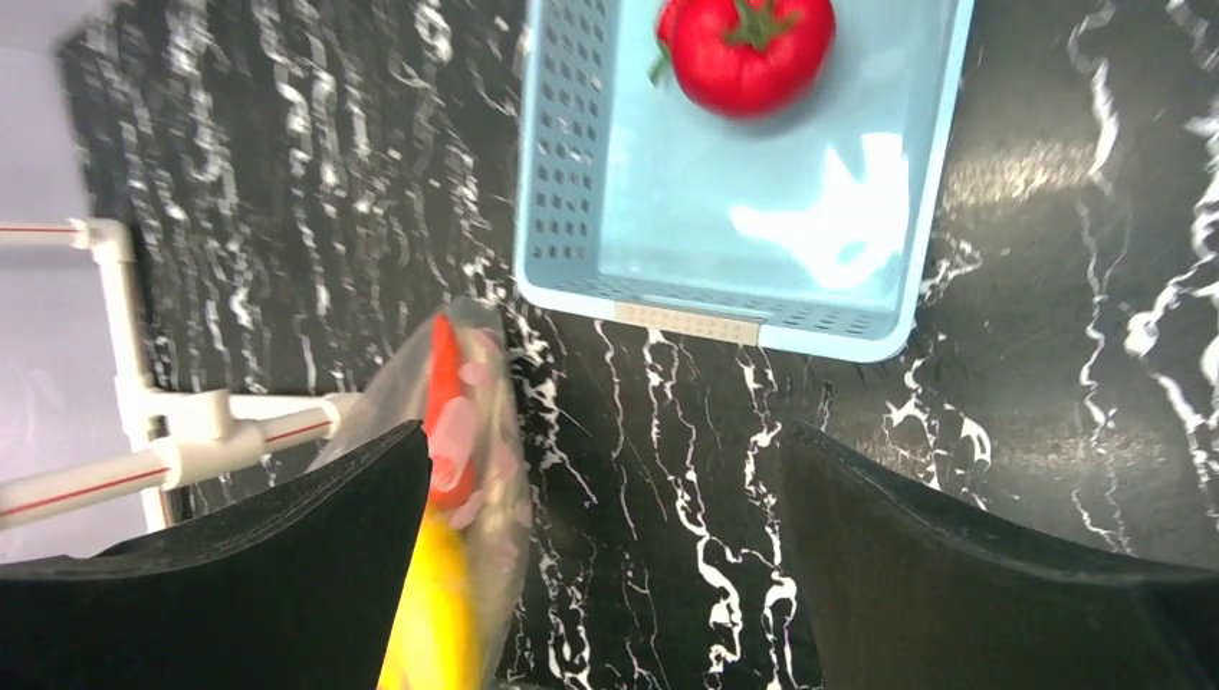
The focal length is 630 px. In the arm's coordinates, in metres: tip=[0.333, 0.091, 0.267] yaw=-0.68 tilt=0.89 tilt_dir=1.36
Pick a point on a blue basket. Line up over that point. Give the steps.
Blue basket: at (713, 229)
Going straight down, the gripper lands at: (813, 342)
Error right in the image ≈ -0.060 m
Error up in the image ≈ 0.068 m
Image right, in the arm's axes = (cos(yaw), sin(yaw)) = (cos(-0.68), sin(-0.68)) = (0.778, -0.629)
Image up, in the arm's axes = (-sin(yaw), cos(yaw)) = (0.629, 0.778)
Move = error right × image right + error up × image up = -0.060 × (0.778, -0.629) + 0.068 × (0.629, 0.778) = (-0.004, 0.091) m
Goal = tip + move = (0.333, 0.091) + (-0.004, 0.091) = (0.329, 0.182) m
Length of the move = √((-0.004)² + 0.091²) = 0.091 m
Lined up before the move (within 0.02 m)? 0.091 ≥ 0.02, so no
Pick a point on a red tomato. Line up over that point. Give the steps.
Red tomato: at (746, 43)
Going straight down, the gripper lands at: (813, 342)
Error right in the image ≈ -0.021 m
Error up in the image ≈ 0.150 m
Image right, in the arm's axes = (cos(yaw), sin(yaw)) = (cos(-0.68), sin(-0.68)) = (0.778, -0.629)
Image up, in the arm's axes = (-sin(yaw), cos(yaw)) = (0.629, 0.778)
Move = error right × image right + error up × image up = -0.021 × (0.778, -0.629) + 0.150 × (0.629, 0.778) = (0.078, 0.130) m
Goal = tip + move = (0.333, 0.091) + (0.078, 0.130) = (0.411, 0.221) m
Length of the move = √(0.078² + 0.130²) = 0.152 m
Lined up before the move (within 0.02 m)? 0.152 ≥ 0.02, so no
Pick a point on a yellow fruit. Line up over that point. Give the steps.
Yellow fruit: at (433, 654)
Going straight down, the gripper lands at: (813, 342)
Error right in the image ≈ -0.156 m
Error up in the image ≈ -0.156 m
Image right, in the arm's axes = (cos(yaw), sin(yaw)) = (cos(-0.68), sin(-0.68)) = (0.778, -0.629)
Image up, in the arm's axes = (-sin(yaw), cos(yaw)) = (0.629, 0.778)
Move = error right × image right + error up × image up = -0.156 × (0.778, -0.629) + (-0.156) × (0.629, 0.778) = (-0.219, -0.023) m
Goal = tip + move = (0.333, 0.091) + (-0.219, -0.023) = (0.114, 0.068) m
Length of the move = √((-0.219)² + (-0.023)²) = 0.220 m
Lined up before the move (within 0.02 m)? 0.220 ≥ 0.02, so no
